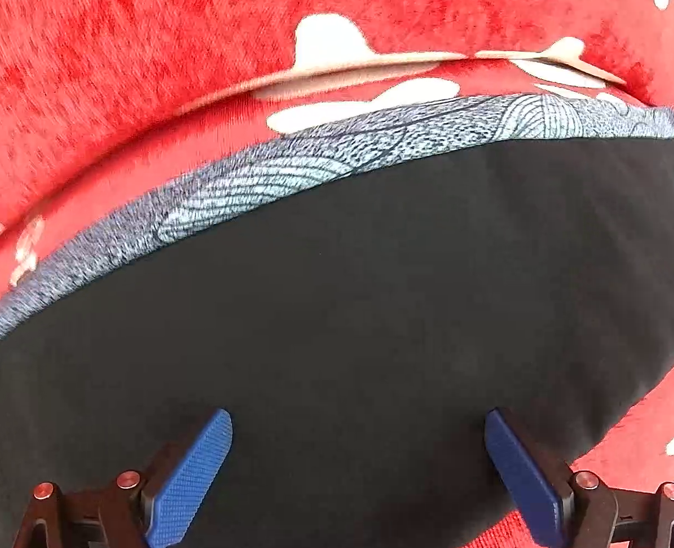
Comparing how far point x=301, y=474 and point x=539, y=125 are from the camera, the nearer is point x=301, y=474.
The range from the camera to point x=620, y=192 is 14.8 cm.
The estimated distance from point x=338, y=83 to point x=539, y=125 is 12.7 cm.
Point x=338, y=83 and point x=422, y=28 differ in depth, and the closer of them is point x=422, y=28.
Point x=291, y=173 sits 15.5 cm from the camera.
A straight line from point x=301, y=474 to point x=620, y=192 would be 23.2 cm long.
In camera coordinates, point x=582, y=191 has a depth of 14.8 cm.
